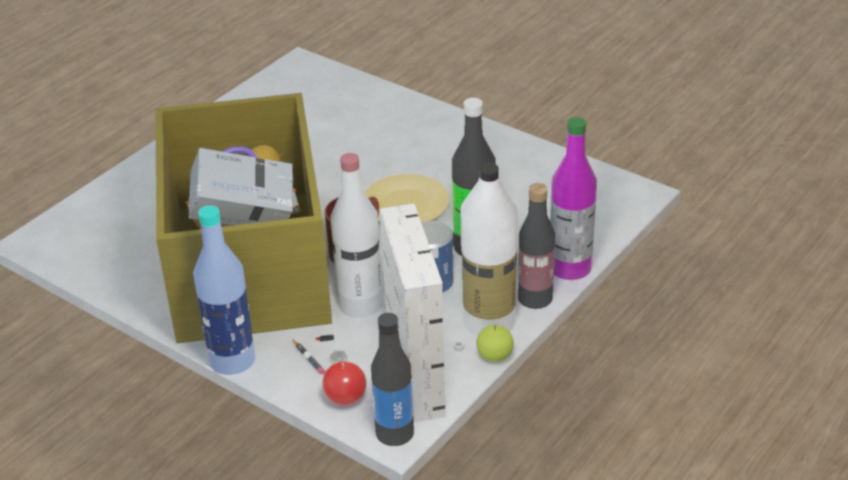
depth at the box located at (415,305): 1.97 metres
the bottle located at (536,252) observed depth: 2.24 metres
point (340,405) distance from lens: 2.14 metres
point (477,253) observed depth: 2.16 metres
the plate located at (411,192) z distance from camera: 2.58 metres
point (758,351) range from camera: 3.18 metres
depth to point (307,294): 2.26 metres
